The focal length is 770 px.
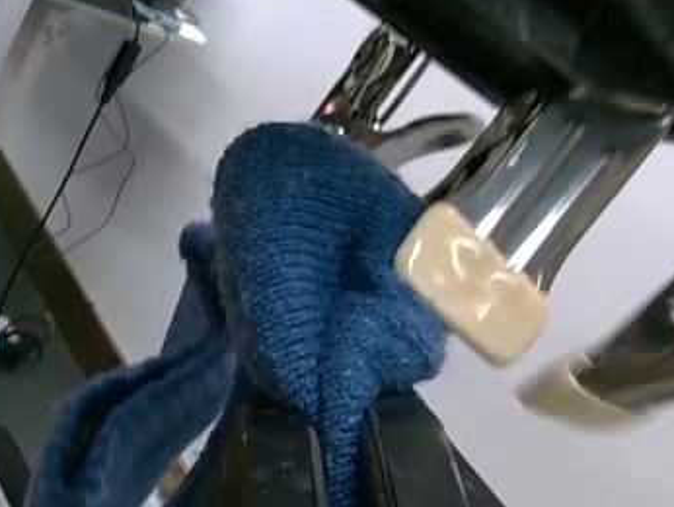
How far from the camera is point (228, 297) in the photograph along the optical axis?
89mm

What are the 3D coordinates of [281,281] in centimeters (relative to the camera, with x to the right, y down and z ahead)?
(-0.6, 0.3, 8.7)

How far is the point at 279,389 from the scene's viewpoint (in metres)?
0.078

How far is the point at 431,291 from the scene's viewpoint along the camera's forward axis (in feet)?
0.326

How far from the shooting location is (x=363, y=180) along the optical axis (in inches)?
3.85

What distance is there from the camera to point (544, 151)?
0.102m

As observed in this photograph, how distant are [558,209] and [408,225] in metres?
0.020

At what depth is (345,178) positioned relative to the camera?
9.7 cm

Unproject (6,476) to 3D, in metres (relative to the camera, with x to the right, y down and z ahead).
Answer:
(-0.473, 0.319, 1.031)

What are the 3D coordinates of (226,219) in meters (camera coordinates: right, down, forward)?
(-0.014, -0.004, 0.094)

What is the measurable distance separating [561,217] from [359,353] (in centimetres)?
3.6

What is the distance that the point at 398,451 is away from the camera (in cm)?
7.5

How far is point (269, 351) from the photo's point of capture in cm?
8.0

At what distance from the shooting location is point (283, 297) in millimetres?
86
